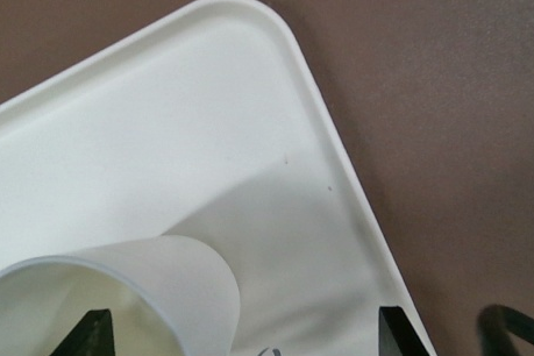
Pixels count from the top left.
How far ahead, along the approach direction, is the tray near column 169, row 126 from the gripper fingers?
4.7 centimeters from the fingertips.

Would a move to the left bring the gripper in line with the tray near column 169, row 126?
Yes.

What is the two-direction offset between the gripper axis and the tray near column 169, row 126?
Shift 3.6 centimeters to the left and 6.6 centimeters up.

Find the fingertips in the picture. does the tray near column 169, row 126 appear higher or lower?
In the picture, the tray near column 169, row 126 appears higher than the fingertips.

